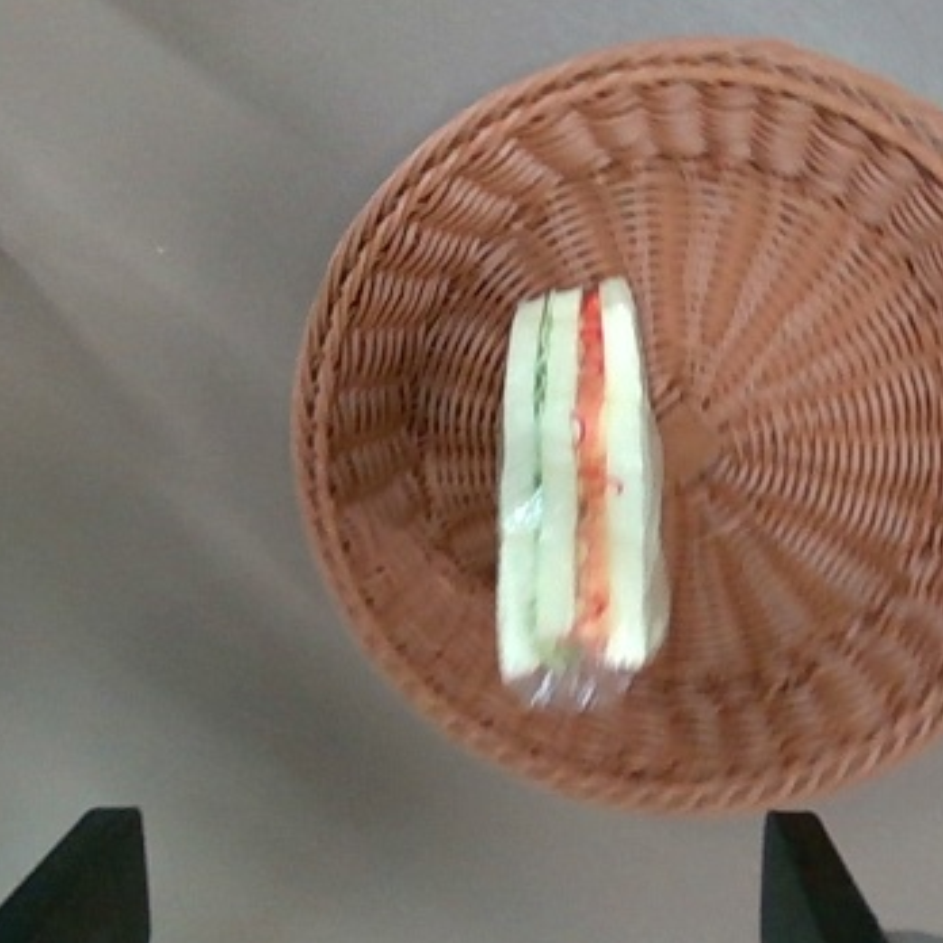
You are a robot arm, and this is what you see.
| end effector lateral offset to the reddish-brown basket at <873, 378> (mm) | right by 142 |
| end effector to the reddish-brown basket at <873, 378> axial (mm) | 253 |
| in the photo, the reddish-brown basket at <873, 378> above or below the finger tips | above |
